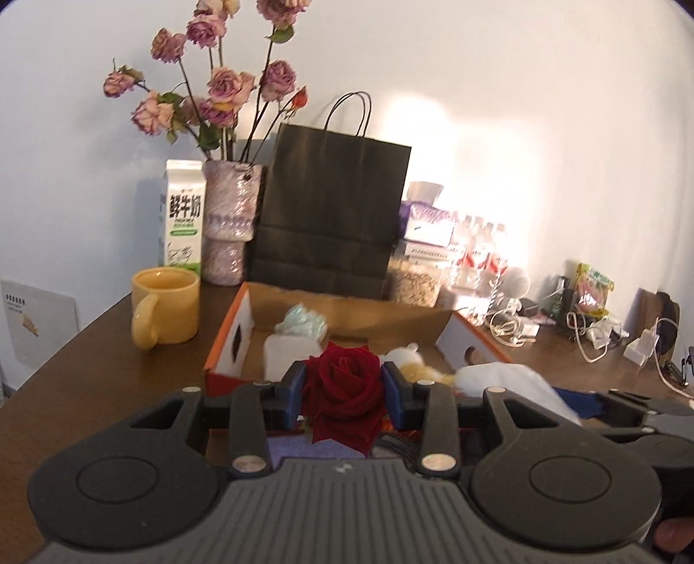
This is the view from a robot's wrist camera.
How far does the camera sit from the yellow mug at (x=167, y=306)? No need to be exact. Answer in a sentence. -> Relative to the camera, the yellow mug at (x=167, y=306) sits at a depth of 357 millimetres.
Need to know the nearer one: the spot at pixel (x=203, y=338) or the spot at pixel (x=519, y=312). Answer in a sentence. -> Of the two, the spot at pixel (x=203, y=338) and the spot at pixel (x=519, y=312), the one nearest the camera is the spot at pixel (x=203, y=338).
What's the depth to the spot at pixel (x=306, y=277)? No need to be exact. Answer in a sentence. -> The camera is separated from the spot at pixel (x=306, y=277) by 624 millimetres.
Tell me which of the spot at pixel (x=513, y=206) and the spot at pixel (x=128, y=175) is more distant from the lens. Answer in a sentence. -> For the spot at pixel (x=513, y=206) versus the spot at pixel (x=128, y=175), the deeper object is the spot at pixel (x=513, y=206).
camera to the spot at pixel (x=542, y=81) distance pls
No need to be exact. Answer in a sentence. -> The camera is separated from the spot at pixel (x=542, y=81) by 625 millimetres.
From this vantage point, how far off is the spot at pixel (x=111, y=329)? No need to be exact. Answer in a sentence. -> In this image, the depth of the spot at pixel (x=111, y=329) is roughly 367 millimetres.
